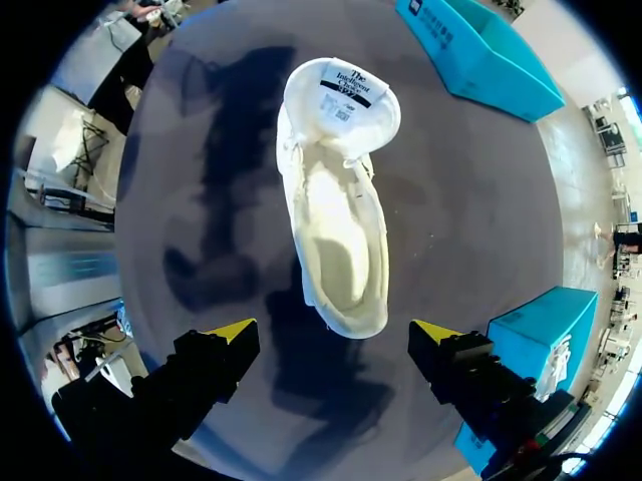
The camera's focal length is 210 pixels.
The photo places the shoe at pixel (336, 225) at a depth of 244 mm.
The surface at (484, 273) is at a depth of 271 mm.
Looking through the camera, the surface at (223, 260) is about 246 mm away.
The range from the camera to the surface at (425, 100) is 264 mm.
